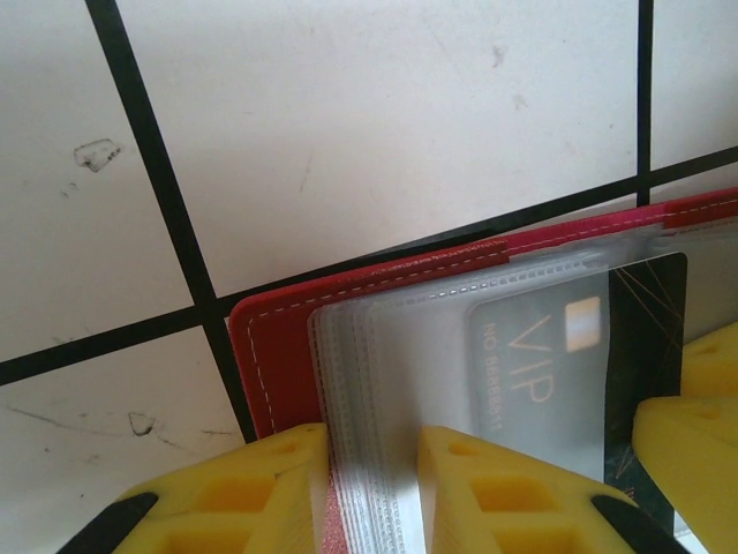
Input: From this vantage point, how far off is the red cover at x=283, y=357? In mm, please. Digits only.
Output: 84
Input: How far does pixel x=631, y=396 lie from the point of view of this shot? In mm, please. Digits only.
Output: 108
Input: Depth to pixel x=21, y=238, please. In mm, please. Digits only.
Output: 70
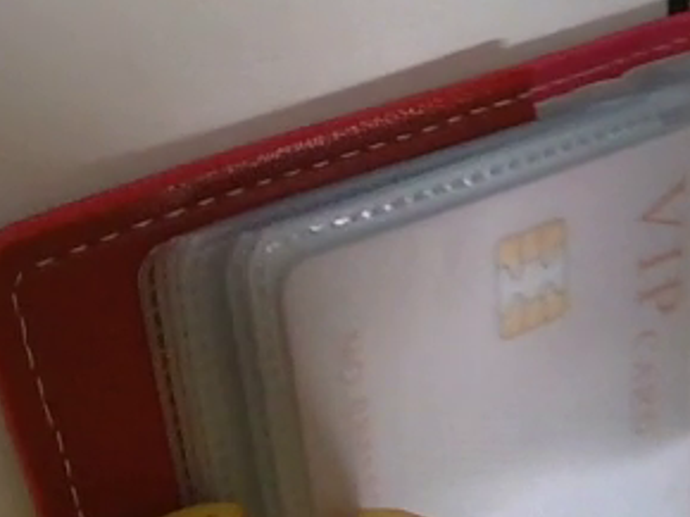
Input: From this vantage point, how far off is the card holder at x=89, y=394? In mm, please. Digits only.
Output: 83
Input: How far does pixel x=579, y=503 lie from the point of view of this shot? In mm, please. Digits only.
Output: 116
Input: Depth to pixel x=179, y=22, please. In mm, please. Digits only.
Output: 78
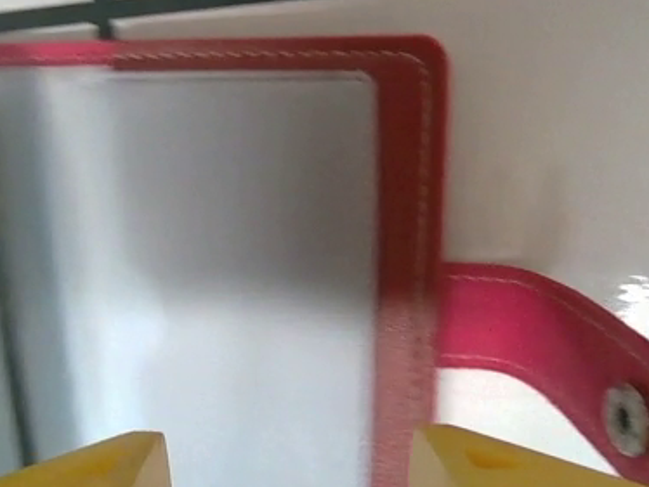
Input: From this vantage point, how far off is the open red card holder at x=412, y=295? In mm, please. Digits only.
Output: 125
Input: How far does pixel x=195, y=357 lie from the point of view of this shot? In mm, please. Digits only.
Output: 133
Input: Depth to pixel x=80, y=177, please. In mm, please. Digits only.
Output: 123
